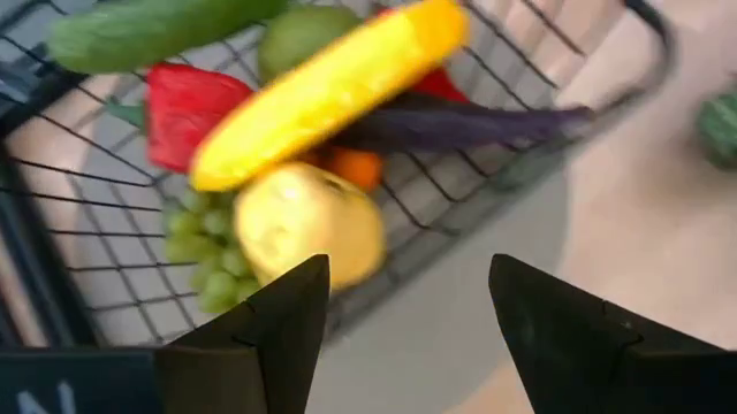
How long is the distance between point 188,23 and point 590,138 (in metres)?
0.262

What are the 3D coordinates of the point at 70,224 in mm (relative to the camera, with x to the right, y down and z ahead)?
(-246, 11, 302)

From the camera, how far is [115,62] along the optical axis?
18.9 centimetres

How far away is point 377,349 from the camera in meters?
0.249

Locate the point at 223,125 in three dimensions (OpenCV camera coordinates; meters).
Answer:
(-0.072, -0.041, 0.180)

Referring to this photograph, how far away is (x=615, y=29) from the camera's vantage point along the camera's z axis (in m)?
0.272

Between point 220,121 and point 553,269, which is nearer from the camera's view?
point 220,121

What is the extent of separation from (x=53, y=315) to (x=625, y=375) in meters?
0.341

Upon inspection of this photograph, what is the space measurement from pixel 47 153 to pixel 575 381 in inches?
16.37

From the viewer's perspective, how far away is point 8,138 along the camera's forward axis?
0.329 m

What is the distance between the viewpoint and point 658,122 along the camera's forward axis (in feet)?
0.837

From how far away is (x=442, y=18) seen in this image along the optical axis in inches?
7.15

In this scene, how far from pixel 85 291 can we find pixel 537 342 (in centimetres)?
33.5

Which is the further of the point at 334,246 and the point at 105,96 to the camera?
the point at 105,96

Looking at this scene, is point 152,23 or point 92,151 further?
point 92,151

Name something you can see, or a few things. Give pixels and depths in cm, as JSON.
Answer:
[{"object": "yellow banana", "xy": [328, 89], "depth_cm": 17.4}, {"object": "dark eggplant", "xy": [462, 124], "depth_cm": 20.7}, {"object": "red pepper", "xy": [183, 106], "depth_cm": 20.0}, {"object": "lemon", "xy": [308, 221], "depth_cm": 15.6}, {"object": "cucumber", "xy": [150, 28], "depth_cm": 18.7}]

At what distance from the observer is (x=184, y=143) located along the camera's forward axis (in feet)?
0.666

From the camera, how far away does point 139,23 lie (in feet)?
0.606
